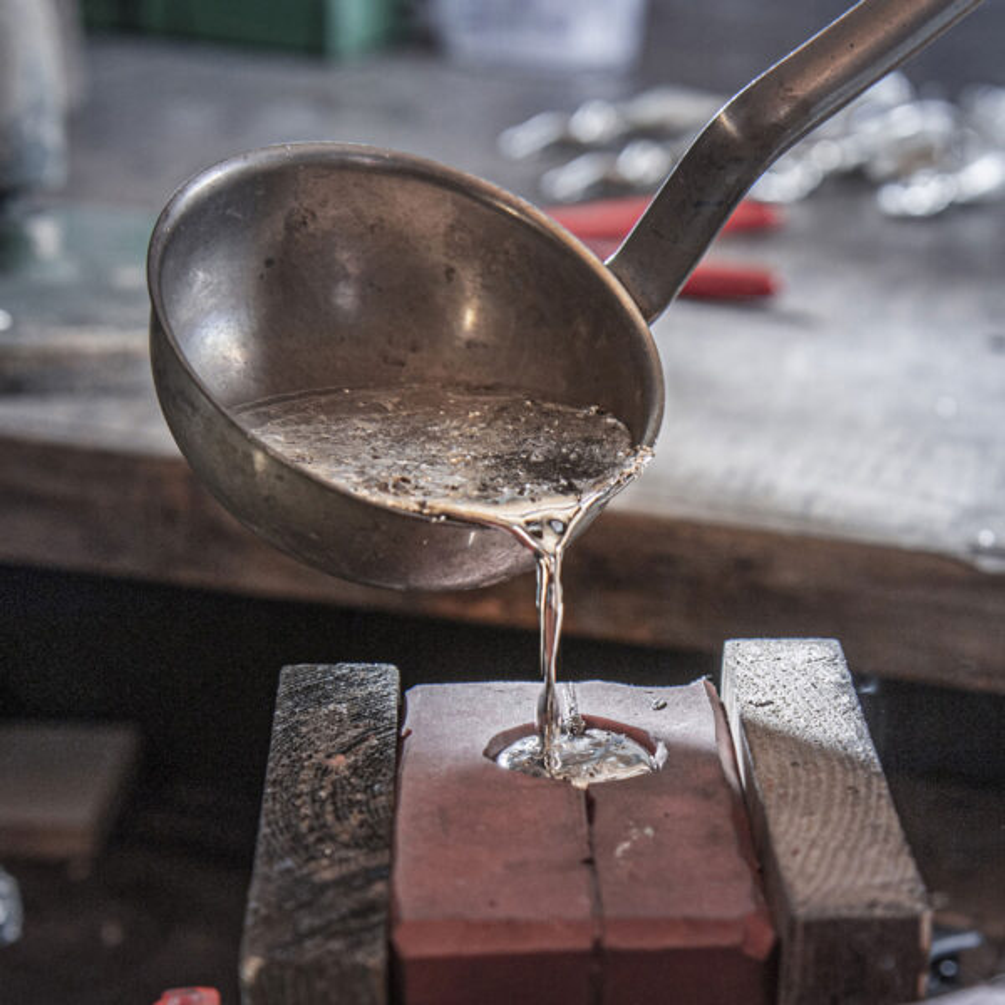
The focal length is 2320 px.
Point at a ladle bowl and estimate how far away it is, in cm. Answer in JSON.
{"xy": [372, 324], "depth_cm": 42.5}
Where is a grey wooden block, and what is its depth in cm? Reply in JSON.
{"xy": [325, 841], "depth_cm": 38.5}
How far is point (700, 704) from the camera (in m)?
0.429
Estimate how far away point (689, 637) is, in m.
0.609
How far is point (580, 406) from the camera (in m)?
0.418
